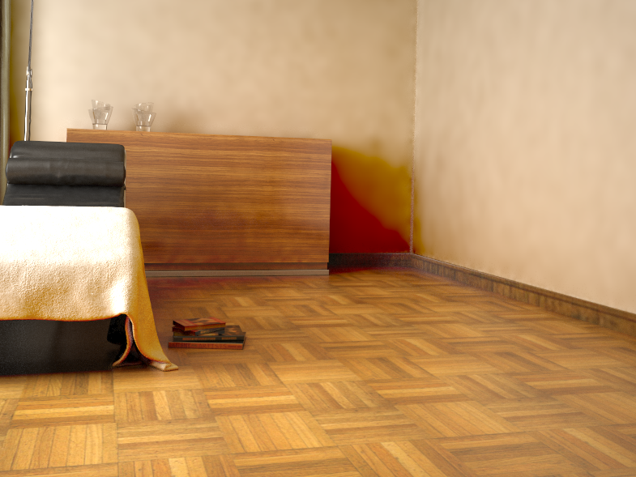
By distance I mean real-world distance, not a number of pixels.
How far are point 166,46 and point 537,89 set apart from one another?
2.46 metres

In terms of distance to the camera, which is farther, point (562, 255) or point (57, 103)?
point (57, 103)

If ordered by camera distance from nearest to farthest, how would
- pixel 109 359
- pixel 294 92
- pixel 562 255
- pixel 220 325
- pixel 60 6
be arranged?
1. pixel 109 359
2. pixel 220 325
3. pixel 562 255
4. pixel 60 6
5. pixel 294 92

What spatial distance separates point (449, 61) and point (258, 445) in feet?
11.8

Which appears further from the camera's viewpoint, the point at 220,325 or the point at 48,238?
the point at 220,325

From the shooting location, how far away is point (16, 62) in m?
4.49

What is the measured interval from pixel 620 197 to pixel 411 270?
209 cm

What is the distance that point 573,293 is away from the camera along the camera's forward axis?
3602 millimetres

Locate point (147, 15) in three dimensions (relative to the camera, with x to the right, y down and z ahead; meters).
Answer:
(-1.16, -1.51, 4.70)

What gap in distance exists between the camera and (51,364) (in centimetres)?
244

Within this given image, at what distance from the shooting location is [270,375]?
2409mm

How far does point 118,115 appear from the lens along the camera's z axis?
4710 mm

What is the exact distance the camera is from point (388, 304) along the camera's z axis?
377cm

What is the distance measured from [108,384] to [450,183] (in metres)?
3.09

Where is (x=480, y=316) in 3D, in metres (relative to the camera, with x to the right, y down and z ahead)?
(0.79, 0.37, 3.55)

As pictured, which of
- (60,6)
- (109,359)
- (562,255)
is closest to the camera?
(109,359)

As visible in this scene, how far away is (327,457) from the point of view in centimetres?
175

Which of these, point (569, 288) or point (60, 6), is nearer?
point (569, 288)

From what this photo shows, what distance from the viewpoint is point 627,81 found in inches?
125

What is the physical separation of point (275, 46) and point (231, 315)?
2.35 metres

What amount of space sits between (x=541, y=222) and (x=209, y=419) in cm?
244

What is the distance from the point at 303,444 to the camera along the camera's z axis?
1.83 metres

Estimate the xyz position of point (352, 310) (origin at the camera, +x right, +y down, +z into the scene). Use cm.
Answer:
(17, 35, 358)
